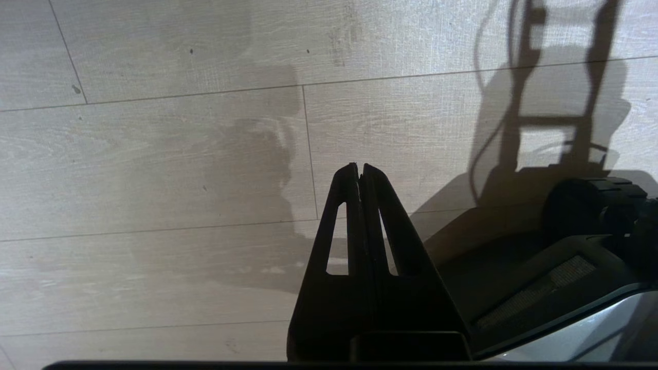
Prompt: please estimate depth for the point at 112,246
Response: Roughly 52.5 centimeters.

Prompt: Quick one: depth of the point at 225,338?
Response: Its depth is about 60.1 centimeters.

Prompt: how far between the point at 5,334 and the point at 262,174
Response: Around 58.3 centimeters.

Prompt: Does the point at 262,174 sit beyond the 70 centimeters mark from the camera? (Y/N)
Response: N

